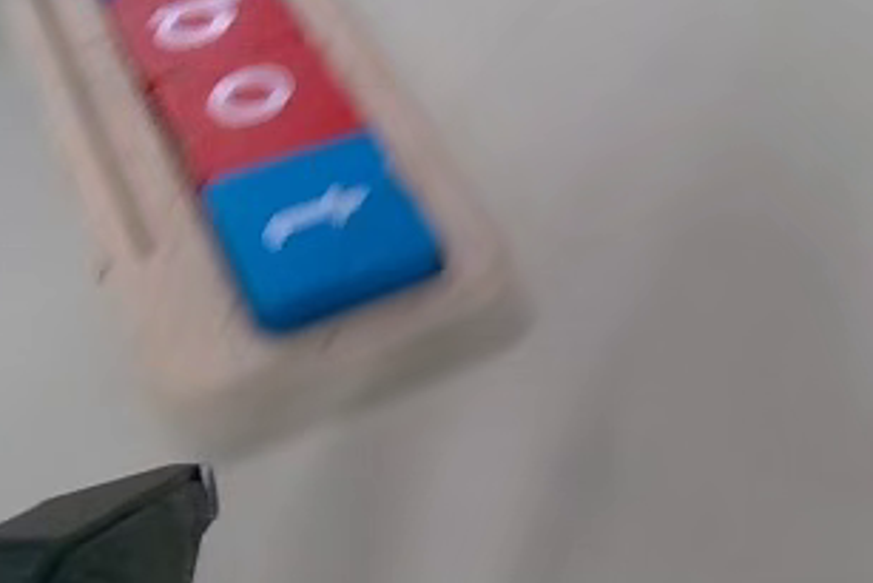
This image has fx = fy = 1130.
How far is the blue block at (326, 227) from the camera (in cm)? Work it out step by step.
Actual span ≈ 3.2 cm
Edge pixels: (230, 265), (408, 196)
Apparent span = √((408 - 230)² + (265 - 196)²) = 191 px
Depth = focal length × actual span / apparent span = 1130 × 3.2 / 191 = 18.9 cm
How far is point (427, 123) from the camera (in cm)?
22.4
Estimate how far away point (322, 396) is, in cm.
18.5
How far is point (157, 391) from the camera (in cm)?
18.7
